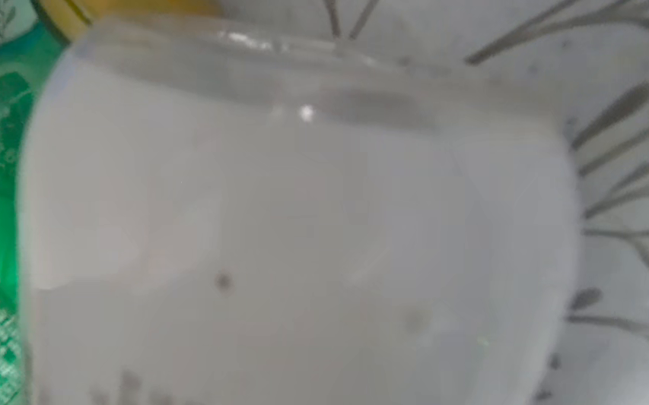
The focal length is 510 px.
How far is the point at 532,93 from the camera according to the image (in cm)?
9.1

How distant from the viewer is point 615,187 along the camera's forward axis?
0.301 feet

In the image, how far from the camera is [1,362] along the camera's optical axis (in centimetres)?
9.0

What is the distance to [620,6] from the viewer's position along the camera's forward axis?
86mm

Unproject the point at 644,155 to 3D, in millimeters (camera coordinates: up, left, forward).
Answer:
(7, -47, 90)

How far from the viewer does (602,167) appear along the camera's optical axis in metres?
0.092

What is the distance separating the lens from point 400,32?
0.310 ft

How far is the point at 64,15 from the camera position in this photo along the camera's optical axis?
0.077 metres

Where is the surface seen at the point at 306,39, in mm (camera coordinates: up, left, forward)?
(29, 5, 99)

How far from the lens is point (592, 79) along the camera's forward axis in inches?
3.50

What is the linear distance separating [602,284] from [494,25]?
4.4 centimetres

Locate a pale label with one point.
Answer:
[291, 316]
